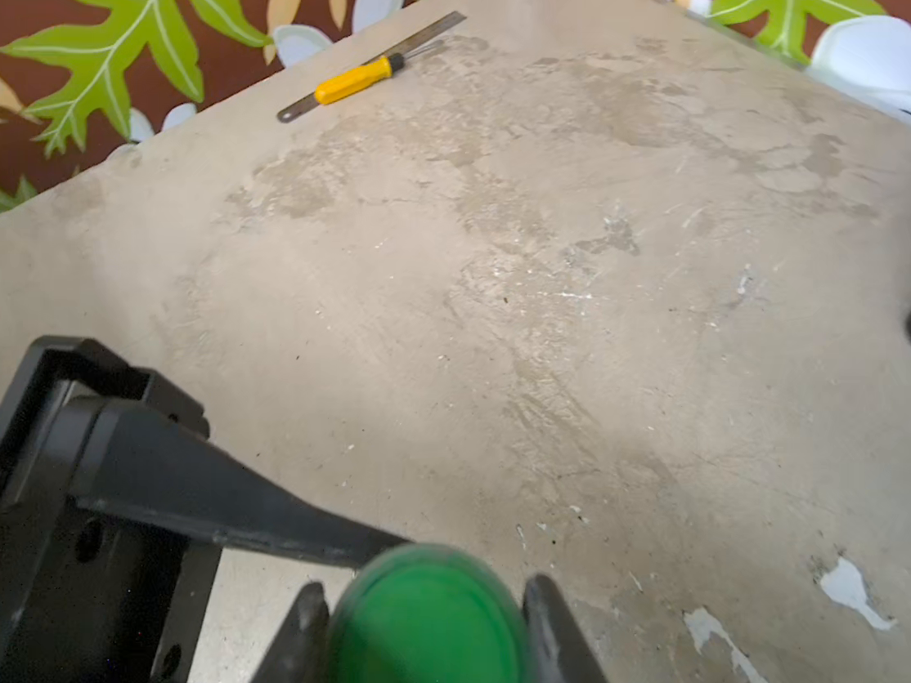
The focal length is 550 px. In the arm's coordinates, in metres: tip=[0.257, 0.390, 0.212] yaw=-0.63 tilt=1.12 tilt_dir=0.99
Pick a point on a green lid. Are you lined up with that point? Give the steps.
Green lid: at (429, 666)
Where the gripper would land if it went straight down: (420, 613)
Error right in the picture ≈ 0.003 m
Error up in the picture ≈ -0.009 m
Picture right, in the arm's axes = (cos(yaw), sin(yaw)) = (cos(-0.63), sin(-0.63)) = (0.808, -0.589)
Picture up, in the arm's axes = (-sin(yaw), cos(yaw)) = (0.589, 0.808)
Move = error right × picture right + error up × picture up = 0.003 × (0.808, -0.589) + (-0.009) × (0.589, 0.808) = (-0.003, -0.009) m
New position = tip + move = (0.257, 0.390) + (-0.003, -0.009) = (0.254, 0.381) m
Distance to move = √((-0.003)² + (-0.009)²) = 0.009 m
Lined up (within 0.02 m)? 0.009 < 0.02, so yes
